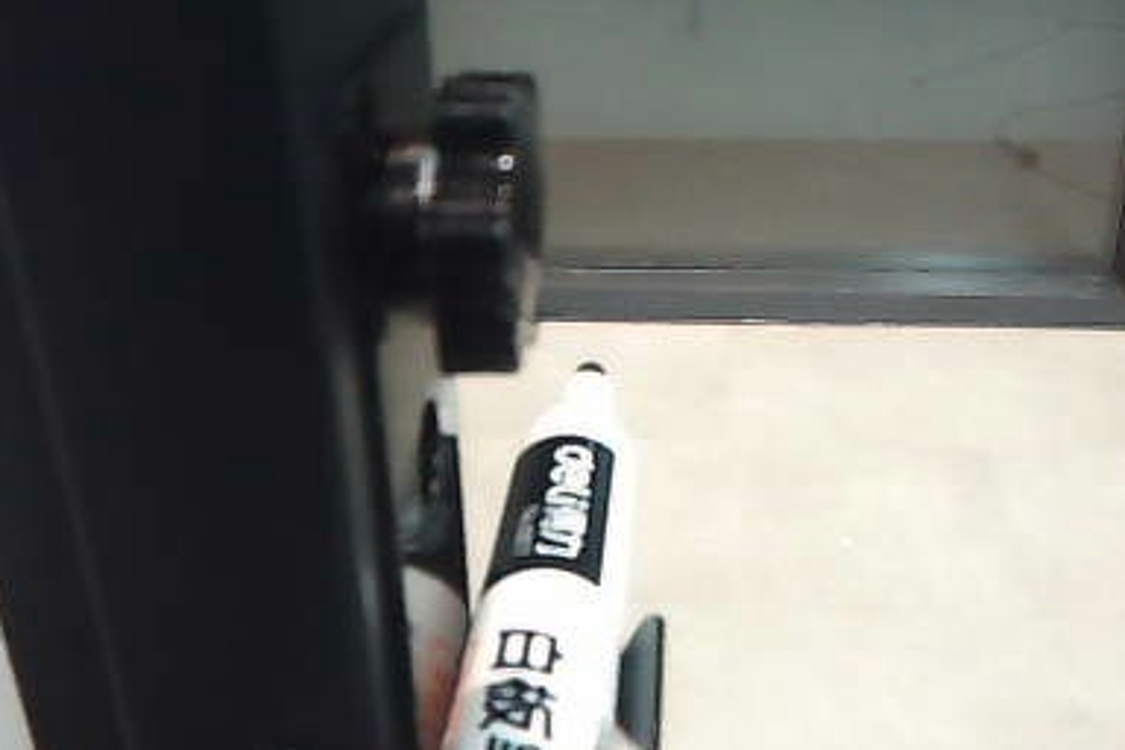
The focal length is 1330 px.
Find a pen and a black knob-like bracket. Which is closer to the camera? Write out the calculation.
Pen: pixel (552, 534), depth ~ 13.6 cm
Black knob-like bracket: pixel (449, 200), depth ~ 9.0 cm
Depths: 9.0 < 13.6
Closer: black knob-like bracket
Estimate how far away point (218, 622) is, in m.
0.095
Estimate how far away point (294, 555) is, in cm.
9.1
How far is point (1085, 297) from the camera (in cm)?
184.7
